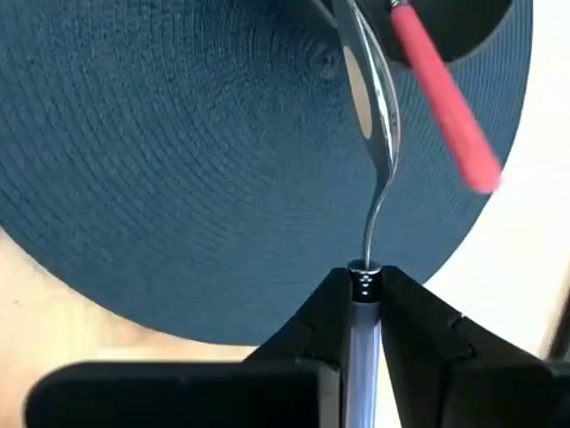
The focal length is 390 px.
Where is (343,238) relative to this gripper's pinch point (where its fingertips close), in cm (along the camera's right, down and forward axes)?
(2.1, -0.2, 16.5)

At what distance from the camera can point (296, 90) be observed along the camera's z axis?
0.230m

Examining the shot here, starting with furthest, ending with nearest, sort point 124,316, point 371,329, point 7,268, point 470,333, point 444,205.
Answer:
point 444,205
point 124,316
point 7,268
point 371,329
point 470,333

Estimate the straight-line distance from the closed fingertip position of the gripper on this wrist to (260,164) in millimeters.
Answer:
139

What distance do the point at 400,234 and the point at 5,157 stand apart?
246 millimetres

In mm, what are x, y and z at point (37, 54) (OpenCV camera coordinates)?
(-106, -69, 176)

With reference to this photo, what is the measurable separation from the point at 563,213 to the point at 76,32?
474 millimetres

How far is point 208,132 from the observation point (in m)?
0.215

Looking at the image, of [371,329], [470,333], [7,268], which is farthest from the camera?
[7,268]

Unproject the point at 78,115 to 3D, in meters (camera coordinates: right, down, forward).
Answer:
(-0.095, -0.045, 0.188)

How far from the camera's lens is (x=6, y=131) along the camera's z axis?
177 millimetres

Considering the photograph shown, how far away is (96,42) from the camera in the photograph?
0.606 ft

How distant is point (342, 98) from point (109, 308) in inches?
7.17

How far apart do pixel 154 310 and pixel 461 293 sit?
0.281m

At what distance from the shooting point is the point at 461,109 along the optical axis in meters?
0.139

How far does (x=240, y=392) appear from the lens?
3.5 centimetres

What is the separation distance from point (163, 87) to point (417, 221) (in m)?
0.207

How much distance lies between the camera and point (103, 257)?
20.6 centimetres

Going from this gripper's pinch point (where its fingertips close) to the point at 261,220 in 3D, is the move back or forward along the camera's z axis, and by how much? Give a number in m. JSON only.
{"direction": "forward", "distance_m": 0.134}

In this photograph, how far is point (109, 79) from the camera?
19.0 centimetres

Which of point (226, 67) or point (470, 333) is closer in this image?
point (470, 333)

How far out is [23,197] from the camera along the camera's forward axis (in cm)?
18.6

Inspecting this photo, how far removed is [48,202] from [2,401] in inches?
4.32

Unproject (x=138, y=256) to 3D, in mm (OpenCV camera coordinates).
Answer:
(-77, 23, 214)

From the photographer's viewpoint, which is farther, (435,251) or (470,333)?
(435,251)

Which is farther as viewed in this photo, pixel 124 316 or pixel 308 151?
pixel 308 151

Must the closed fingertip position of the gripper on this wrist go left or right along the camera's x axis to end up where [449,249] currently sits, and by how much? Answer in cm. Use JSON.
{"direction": "right", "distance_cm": 12.4}
